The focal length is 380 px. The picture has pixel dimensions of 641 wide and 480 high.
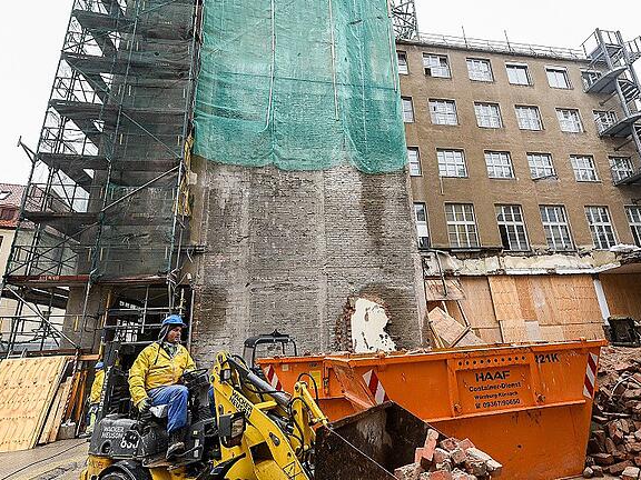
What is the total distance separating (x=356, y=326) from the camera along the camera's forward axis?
12.4 metres

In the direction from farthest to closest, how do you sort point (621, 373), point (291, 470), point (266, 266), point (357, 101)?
point (357, 101) > point (266, 266) > point (621, 373) > point (291, 470)

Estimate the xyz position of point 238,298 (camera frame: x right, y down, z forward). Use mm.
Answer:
(-2573, 1872, 12342)

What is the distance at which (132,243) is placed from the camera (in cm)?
1261

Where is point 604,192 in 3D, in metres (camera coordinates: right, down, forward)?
(15.65, -2.59, 19.66)

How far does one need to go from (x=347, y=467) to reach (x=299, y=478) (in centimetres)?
49

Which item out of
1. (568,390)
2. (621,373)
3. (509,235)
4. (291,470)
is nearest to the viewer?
(291,470)

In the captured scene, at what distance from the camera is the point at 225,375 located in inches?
156

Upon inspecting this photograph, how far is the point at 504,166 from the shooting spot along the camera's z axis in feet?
64.9

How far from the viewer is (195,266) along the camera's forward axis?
493 inches

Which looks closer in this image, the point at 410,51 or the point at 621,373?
the point at 621,373

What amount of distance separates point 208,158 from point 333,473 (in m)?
12.5

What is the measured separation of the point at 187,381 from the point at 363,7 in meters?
17.8

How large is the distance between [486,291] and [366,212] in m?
6.79

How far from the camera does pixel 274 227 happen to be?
13250mm

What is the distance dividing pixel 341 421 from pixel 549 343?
343 centimetres

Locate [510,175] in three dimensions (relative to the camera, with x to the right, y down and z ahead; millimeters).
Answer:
(10220, -3490, 19600)

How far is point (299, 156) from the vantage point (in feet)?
47.1

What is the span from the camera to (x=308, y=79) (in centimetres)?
1540

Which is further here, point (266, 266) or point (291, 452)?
point (266, 266)

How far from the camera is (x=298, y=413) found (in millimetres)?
3604

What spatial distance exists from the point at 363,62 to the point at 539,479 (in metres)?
15.8

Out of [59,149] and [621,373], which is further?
[59,149]
